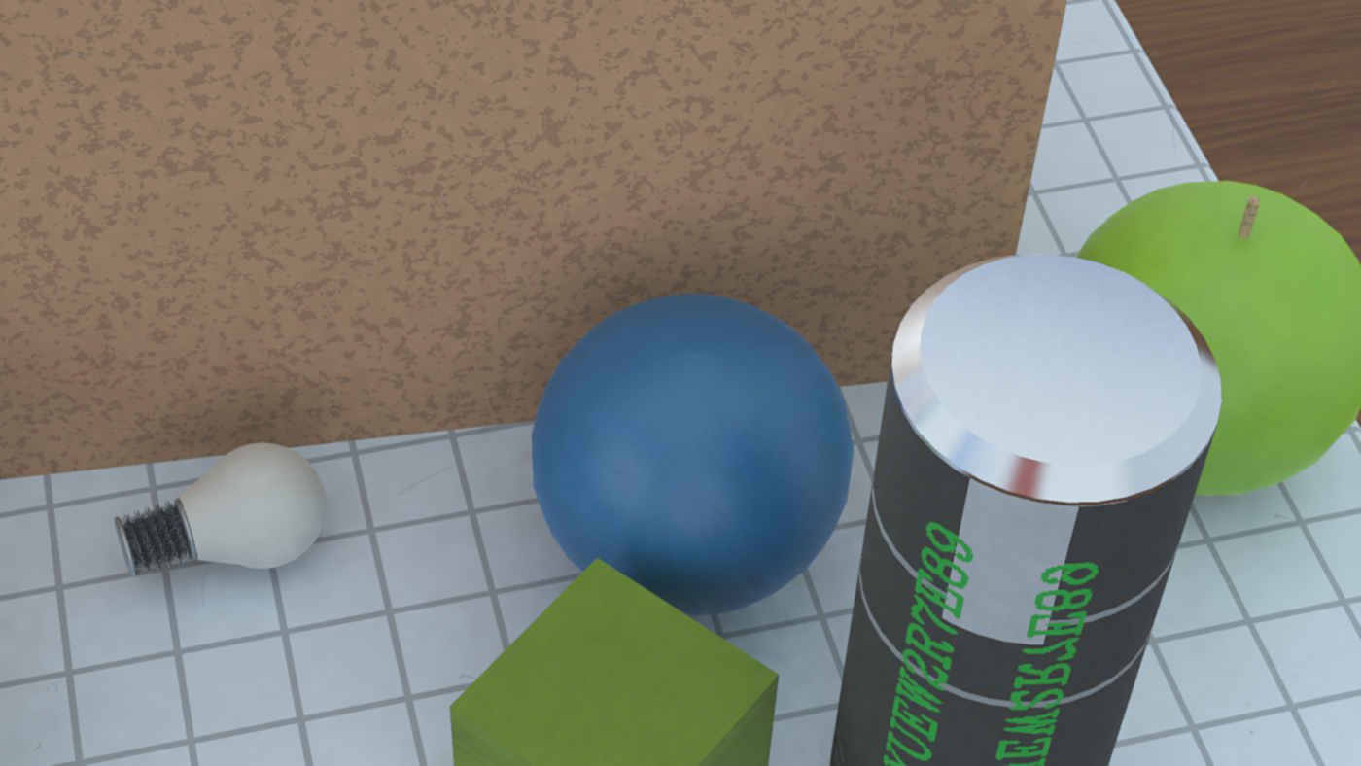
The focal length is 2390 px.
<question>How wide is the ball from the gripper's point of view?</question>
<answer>Around 6.5 centimeters.</answer>
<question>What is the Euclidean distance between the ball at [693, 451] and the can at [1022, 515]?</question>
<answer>Around 10.4 centimeters.</answer>
